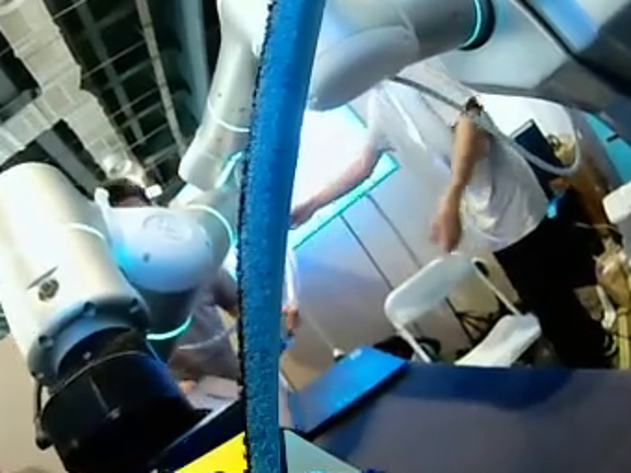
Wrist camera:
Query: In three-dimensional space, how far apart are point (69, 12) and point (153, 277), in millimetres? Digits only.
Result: 4819
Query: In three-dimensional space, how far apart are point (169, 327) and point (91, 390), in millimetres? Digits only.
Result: 232
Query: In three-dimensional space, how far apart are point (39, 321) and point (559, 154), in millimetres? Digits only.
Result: 2942
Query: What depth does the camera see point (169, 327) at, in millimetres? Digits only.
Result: 358
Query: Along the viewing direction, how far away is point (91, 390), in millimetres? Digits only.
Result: 133
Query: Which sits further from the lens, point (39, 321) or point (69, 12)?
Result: point (69, 12)
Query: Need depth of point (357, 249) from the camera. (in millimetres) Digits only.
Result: 2175
